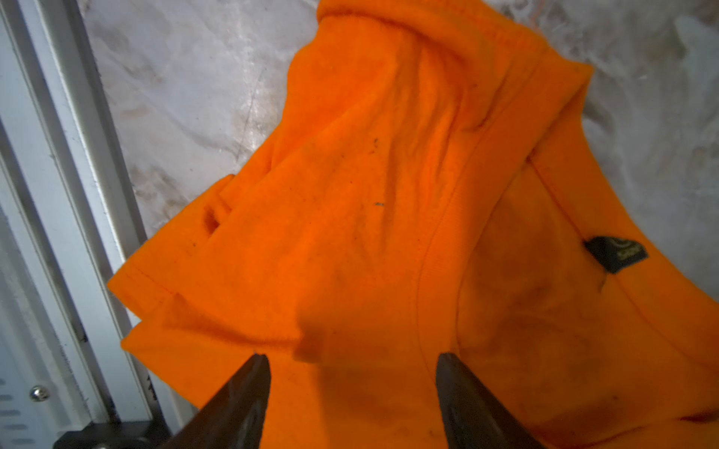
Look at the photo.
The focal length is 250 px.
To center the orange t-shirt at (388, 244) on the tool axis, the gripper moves 1.4 centimetres to the right and 2.9 centimetres up.
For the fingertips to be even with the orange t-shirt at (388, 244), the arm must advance 3.5 centimetres.
